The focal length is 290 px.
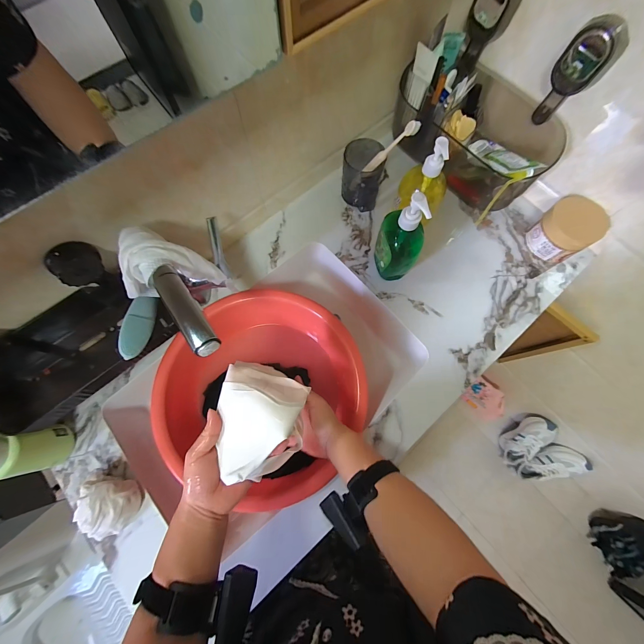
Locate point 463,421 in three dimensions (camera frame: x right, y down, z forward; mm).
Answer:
(600, 421, 1214)

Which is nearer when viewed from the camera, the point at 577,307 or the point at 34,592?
the point at 577,307

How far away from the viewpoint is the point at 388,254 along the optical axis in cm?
47.8

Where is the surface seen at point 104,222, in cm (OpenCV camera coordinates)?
(-28.9, -13.3, 38.1)

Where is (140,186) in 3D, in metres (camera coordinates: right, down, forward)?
(-0.232, -0.173, 0.365)

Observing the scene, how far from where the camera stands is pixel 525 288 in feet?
1.825

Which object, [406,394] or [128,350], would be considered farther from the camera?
[406,394]

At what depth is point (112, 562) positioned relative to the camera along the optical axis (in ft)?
1.436

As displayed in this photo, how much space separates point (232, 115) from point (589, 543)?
1.803m

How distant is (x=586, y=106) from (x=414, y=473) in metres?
1.124

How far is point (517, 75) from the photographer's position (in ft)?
1.601

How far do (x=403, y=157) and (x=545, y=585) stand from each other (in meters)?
1.529

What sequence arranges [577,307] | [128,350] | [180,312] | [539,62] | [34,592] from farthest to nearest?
1. [34,592]
2. [577,307]
3. [539,62]
4. [128,350]
5. [180,312]

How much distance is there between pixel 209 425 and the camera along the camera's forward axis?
349mm

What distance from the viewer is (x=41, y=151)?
50.0 cm

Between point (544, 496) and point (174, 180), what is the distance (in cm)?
163.7

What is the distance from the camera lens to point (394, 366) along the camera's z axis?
60.0 cm

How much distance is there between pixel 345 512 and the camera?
1.209ft

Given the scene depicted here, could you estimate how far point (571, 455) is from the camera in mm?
1064

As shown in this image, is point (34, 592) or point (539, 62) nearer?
point (539, 62)

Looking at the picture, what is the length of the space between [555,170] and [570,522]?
4.528 ft

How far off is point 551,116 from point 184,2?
1580mm

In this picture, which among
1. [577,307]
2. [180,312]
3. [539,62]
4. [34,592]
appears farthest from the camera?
[34,592]
